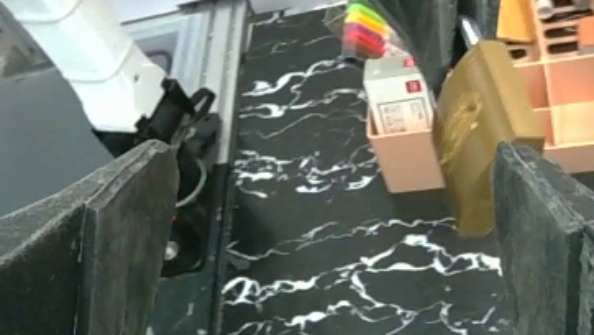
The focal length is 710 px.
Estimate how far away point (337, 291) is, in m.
0.64
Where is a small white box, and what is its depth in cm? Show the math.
Position in the image: (394, 84)
Edges: (393, 56), (404, 132)
Span in pixels = sqrt((404 - 393)^2 + (132 - 56)^2) = 77 px
Physical span ≈ 7.0 cm
Distance = focal length * physical span / span in pixels = 710 * 7.0 / 77 = 64.5 cm
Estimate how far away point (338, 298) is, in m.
0.63
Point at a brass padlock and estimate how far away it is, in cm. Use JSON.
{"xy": [486, 114], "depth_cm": 20.2}
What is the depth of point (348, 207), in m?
0.69
